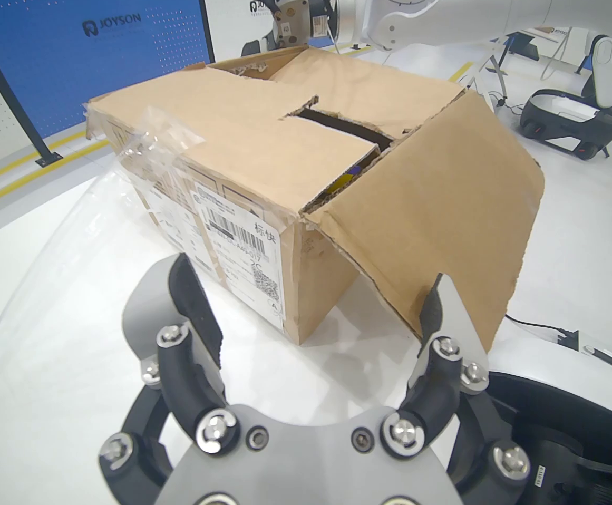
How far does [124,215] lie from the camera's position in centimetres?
35.6

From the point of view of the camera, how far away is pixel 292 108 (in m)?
0.194

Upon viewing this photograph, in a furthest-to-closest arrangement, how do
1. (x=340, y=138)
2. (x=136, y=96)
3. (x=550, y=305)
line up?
1. (x=550, y=305)
2. (x=136, y=96)
3. (x=340, y=138)

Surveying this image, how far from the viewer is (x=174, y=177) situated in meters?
0.180

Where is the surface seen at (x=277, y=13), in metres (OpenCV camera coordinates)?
(-0.039, -0.318, 0.330)

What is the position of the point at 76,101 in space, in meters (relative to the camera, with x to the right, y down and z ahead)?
(-1.508, -0.991, 1.580)

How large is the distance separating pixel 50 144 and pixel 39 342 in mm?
2107

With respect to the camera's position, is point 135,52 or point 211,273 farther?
point 135,52

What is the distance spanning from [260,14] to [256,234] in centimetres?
316.1

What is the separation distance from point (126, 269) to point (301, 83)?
31.6 cm

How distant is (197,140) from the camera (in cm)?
16.3

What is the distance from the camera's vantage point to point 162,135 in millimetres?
166

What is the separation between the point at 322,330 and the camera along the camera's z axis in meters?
0.253

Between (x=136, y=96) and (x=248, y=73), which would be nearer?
(x=136, y=96)

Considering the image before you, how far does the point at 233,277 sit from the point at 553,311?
1371 mm

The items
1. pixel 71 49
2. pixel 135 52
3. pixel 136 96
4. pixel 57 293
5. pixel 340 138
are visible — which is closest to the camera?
pixel 340 138

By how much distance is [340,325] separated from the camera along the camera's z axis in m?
0.256

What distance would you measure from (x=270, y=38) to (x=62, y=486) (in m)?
0.555

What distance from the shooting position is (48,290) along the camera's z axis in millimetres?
272

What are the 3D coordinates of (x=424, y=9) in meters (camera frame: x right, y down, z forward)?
(0.155, -0.322, 0.320)

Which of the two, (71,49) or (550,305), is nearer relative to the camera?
(550,305)

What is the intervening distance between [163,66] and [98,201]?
219.1 centimetres

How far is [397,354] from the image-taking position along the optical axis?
0.781 ft
